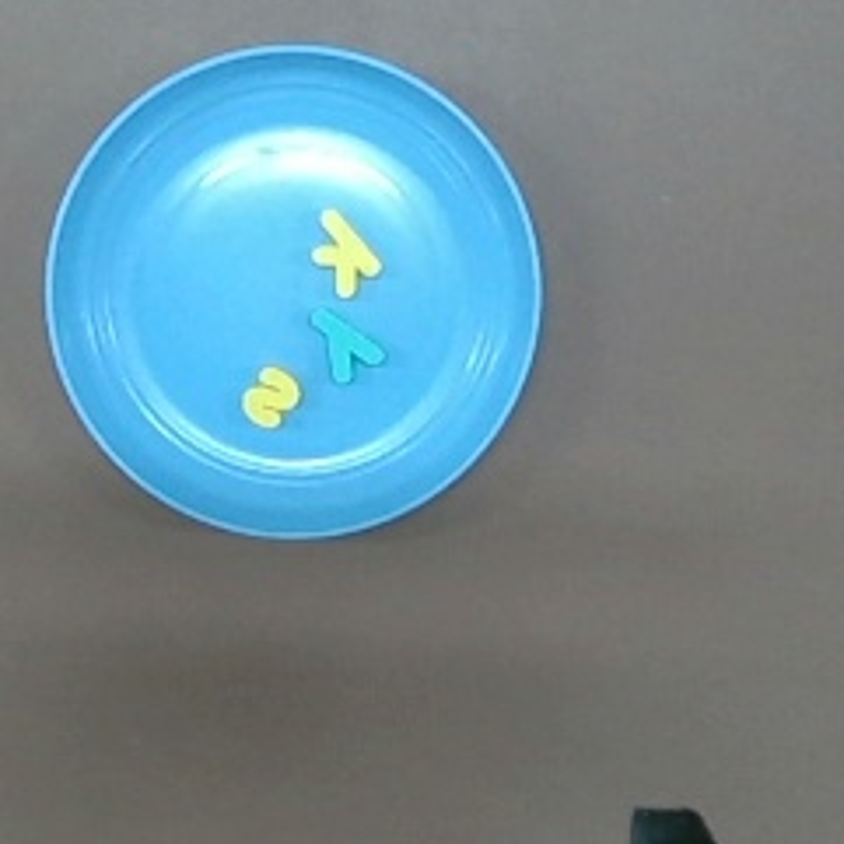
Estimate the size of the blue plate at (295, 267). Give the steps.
Physical span ≈ 19.7 cm
Edge pixels: (47, 292), (541, 292)
Span in pixels = 541 − 47 = 494 px
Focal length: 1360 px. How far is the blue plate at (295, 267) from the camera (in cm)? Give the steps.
Depth = focal length × physical span / span in pixels = 1360 × 19.7 / 494 = 54.2 cm
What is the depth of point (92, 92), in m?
0.561
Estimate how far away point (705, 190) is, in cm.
55.8
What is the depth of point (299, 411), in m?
0.562
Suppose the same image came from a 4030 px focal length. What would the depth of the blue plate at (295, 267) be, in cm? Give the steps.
Depth = focal length × physical span / span in pixels = 4030 × 19.7 / 494 = 160.7 cm
